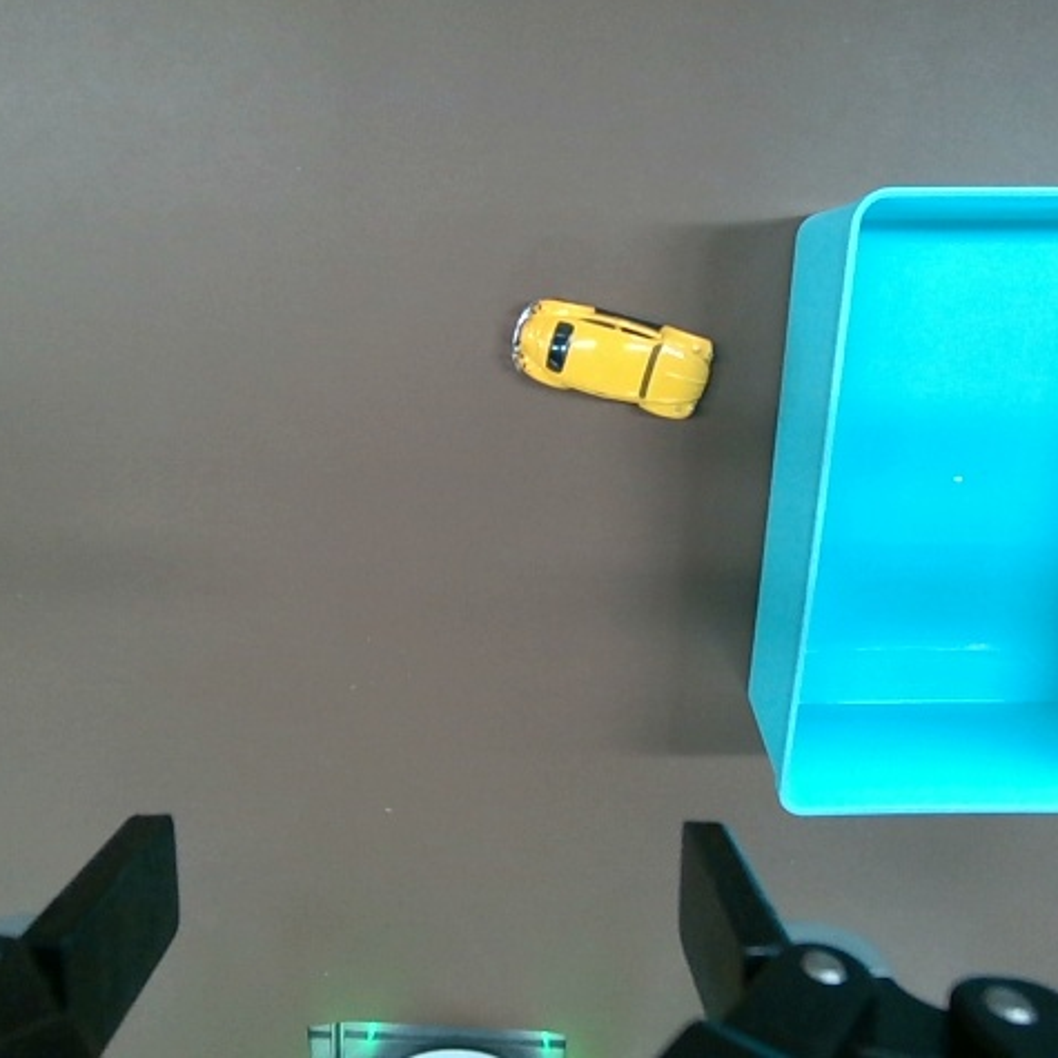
**Compare the blue bin with the yellow beetle car: which one is closer to the camera?**
The yellow beetle car

**Can you estimate how wide the yellow beetle car actually is? No need to be exact.**
4cm

